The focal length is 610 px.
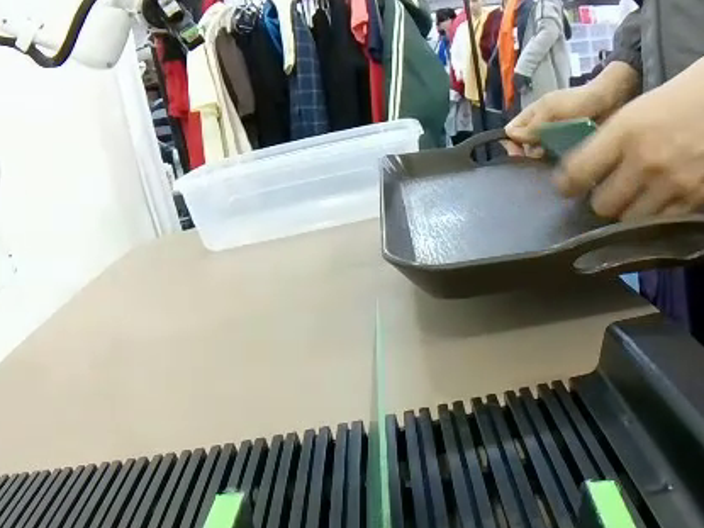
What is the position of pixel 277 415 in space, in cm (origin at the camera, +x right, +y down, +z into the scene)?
(-4.3, 8.4, 33.5)

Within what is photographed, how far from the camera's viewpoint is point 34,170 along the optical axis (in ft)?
6.218

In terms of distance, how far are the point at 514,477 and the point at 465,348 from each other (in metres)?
0.155

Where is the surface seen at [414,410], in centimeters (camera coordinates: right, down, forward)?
(3.2, 7.5, 30.6)

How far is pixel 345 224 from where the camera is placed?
2.545ft

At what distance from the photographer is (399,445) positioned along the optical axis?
0.260 m

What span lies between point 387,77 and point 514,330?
1.595 m

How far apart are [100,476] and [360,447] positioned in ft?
0.435

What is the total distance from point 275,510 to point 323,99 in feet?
5.911

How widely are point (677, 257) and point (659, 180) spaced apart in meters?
0.047

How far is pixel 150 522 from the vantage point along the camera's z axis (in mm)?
233

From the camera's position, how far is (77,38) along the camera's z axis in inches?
31.63

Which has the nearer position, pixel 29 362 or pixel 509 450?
pixel 509 450

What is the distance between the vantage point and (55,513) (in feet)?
0.817

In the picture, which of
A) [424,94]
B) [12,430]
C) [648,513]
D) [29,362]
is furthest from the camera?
[424,94]

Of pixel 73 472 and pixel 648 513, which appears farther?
pixel 73 472

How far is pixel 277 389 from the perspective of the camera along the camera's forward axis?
368 millimetres

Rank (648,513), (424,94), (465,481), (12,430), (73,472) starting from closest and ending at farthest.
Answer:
(648,513) → (465,481) → (73,472) → (12,430) → (424,94)

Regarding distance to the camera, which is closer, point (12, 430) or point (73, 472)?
point (73, 472)

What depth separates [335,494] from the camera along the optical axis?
225 millimetres

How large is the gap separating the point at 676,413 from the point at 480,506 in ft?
0.256

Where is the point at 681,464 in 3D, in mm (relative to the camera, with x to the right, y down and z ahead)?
(113, 67, 181)

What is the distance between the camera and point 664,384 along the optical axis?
0.669 feet
